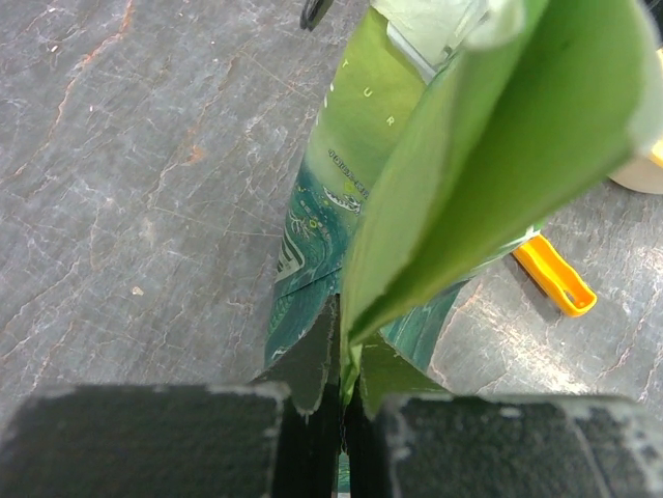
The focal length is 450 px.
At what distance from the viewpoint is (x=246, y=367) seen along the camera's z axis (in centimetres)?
34.8

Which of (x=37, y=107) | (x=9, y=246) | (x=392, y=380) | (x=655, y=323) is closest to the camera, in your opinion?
(x=392, y=380)

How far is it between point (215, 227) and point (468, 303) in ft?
0.71

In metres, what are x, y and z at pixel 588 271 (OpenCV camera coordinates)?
(0.214, 0.019, 0.361)

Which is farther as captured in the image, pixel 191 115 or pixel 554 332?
pixel 191 115

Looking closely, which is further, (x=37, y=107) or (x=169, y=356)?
(x=37, y=107)

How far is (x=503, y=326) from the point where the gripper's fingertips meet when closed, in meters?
0.25

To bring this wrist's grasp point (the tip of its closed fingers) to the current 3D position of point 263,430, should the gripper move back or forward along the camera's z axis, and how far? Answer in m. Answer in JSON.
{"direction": "back", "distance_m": 0.115}

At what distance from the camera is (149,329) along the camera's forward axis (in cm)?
35.9

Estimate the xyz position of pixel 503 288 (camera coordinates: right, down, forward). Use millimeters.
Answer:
(141, 33, 359)

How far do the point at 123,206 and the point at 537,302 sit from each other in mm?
354

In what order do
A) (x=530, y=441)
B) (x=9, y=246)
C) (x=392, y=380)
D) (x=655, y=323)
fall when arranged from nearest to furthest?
(x=530, y=441) < (x=392, y=380) < (x=655, y=323) < (x=9, y=246)

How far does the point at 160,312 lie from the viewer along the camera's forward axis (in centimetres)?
36.2

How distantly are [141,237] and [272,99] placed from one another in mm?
169

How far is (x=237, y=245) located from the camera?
0.38m

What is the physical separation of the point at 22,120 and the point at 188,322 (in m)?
0.25

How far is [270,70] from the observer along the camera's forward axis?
42.2cm

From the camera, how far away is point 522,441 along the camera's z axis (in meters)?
0.03

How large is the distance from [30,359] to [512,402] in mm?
413

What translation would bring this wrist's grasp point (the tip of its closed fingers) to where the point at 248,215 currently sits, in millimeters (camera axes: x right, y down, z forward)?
(-75, -47, 233)

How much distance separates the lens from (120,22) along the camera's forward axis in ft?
1.45

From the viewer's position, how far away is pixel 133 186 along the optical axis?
393 millimetres

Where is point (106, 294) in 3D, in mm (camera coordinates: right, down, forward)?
(-181, 36, 367)

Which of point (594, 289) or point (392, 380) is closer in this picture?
point (392, 380)

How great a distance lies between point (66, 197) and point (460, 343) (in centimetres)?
35.2

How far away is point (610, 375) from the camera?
0.34 meters

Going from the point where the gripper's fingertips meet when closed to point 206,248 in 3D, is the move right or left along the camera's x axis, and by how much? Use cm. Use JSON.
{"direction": "left", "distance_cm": 10.8}
